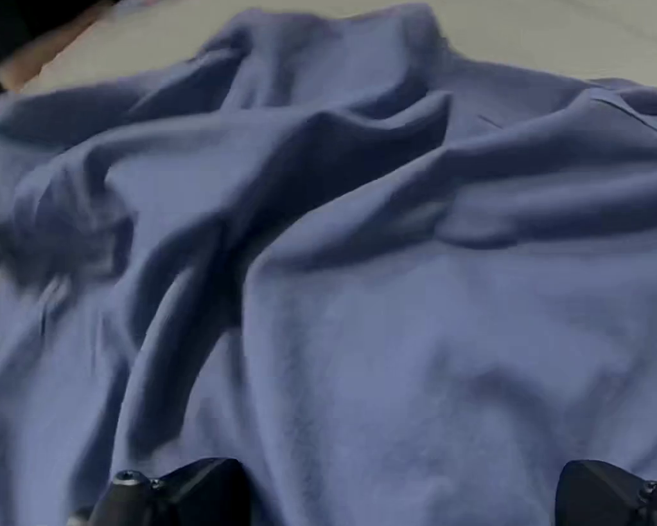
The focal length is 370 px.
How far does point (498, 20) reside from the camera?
0.591 feet

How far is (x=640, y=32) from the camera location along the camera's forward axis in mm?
176

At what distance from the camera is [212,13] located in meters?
0.245

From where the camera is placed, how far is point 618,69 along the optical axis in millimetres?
149

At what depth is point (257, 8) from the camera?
0.827ft

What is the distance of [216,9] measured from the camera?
0.248m
